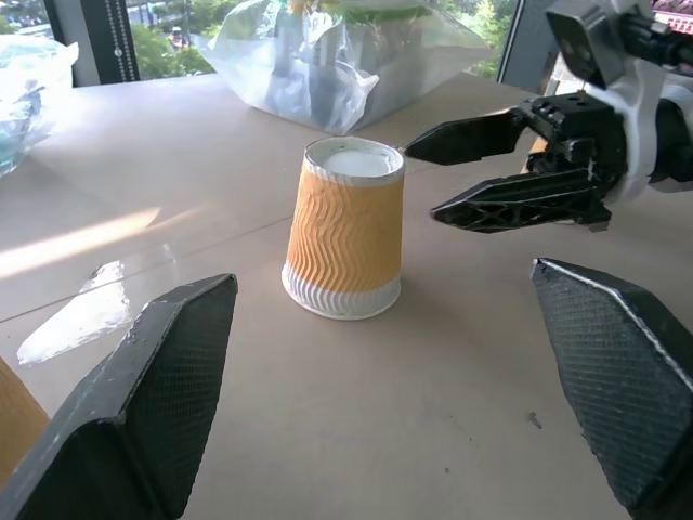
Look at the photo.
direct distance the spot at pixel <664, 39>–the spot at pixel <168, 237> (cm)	31.1
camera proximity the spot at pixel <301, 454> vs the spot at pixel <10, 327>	spot at pixel <301, 454>
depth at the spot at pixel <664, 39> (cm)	19.1
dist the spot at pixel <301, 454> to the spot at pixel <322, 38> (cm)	39.9
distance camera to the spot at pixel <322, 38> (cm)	43.1
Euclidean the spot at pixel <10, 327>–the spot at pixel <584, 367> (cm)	26.9
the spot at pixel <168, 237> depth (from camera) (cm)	31.2
